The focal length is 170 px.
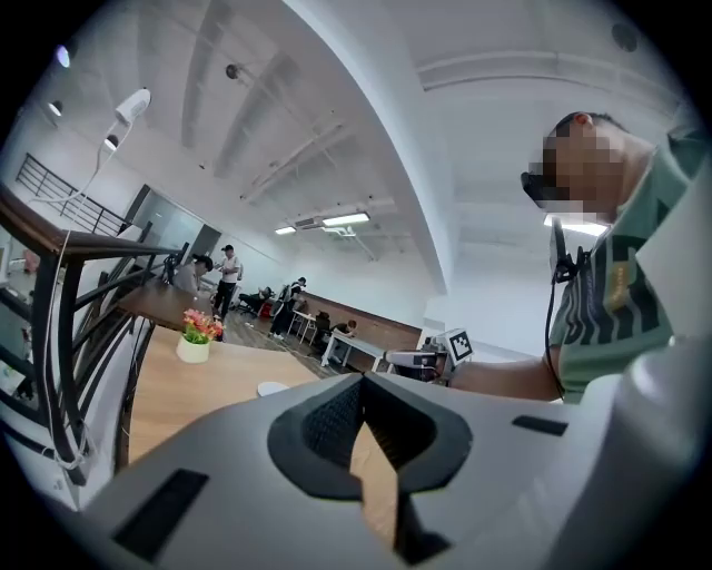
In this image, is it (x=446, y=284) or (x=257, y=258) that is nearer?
(x=446, y=284)

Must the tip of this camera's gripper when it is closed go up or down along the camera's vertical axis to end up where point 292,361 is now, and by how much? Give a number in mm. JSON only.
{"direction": "down", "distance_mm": 409}

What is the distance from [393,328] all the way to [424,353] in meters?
3.384

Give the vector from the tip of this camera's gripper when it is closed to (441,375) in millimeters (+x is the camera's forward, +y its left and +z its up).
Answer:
(200, -165, -128)

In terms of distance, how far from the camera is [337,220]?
3.289 m

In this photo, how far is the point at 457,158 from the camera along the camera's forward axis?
1.720 m

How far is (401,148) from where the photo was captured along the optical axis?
2.902ft

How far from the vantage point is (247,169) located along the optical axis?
10.949 feet

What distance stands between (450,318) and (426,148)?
2688mm

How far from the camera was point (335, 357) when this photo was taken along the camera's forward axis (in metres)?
3.682

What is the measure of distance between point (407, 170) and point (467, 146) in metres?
1.516

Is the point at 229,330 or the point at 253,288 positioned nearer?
the point at 229,330

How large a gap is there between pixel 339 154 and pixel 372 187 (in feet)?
2.690

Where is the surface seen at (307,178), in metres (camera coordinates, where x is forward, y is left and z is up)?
(3.126, 1.078, 2.354)

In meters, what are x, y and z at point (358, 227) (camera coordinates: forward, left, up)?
(3.839, -0.010, 1.455)

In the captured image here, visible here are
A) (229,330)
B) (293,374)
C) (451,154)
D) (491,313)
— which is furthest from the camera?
(229,330)

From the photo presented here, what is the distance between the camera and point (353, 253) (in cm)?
486.9

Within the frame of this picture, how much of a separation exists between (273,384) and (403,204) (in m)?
1.488

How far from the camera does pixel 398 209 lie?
4.494 feet

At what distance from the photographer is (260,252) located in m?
5.720

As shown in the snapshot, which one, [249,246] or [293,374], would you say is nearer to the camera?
[293,374]

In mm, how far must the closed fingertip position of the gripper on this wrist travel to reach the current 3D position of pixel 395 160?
1218

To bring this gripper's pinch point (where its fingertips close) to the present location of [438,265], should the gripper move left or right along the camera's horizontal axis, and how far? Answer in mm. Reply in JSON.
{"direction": "right", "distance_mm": 1021}

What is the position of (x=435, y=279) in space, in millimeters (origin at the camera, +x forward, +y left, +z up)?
(2490, -1205, 143)

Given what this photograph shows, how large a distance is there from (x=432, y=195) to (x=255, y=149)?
3825 millimetres

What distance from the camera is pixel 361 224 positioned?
3.691m

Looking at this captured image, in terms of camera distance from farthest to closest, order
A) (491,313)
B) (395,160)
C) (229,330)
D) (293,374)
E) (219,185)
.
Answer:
(219,185) > (229,330) > (491,313) > (395,160) > (293,374)
